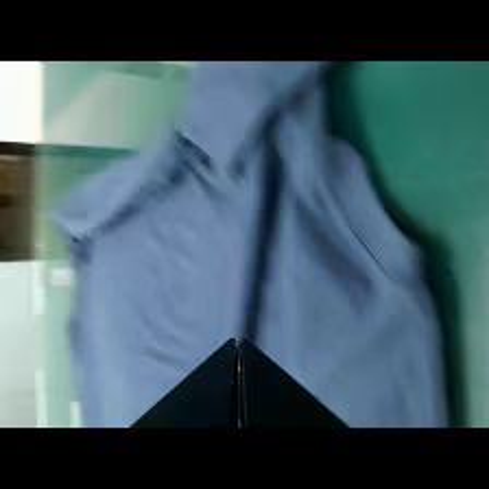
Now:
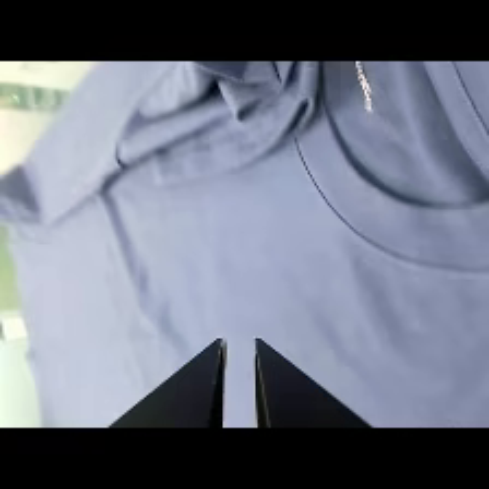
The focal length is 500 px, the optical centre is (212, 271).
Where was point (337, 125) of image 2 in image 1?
moved
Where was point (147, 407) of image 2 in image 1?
on the gripper
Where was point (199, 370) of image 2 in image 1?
on the gripper
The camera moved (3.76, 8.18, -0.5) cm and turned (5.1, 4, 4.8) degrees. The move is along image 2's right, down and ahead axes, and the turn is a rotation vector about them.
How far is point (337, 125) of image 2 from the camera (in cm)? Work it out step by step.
Match in image 1: it moved, so can't triangulate
Estimated depth ≈ 25.1 cm
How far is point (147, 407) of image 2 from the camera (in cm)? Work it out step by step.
Match in image 1: it moves with the camera, so can't triangulate
Estimated depth ≈ 11.5 cm
